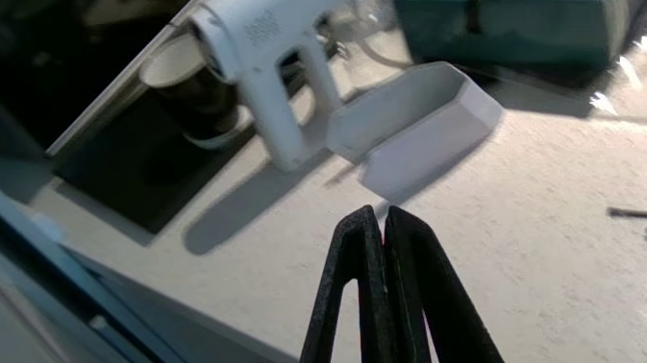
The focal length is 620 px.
camera range to the white spray gun: 58.9 cm
camera depth of pixel (548, 143): 56.4 cm
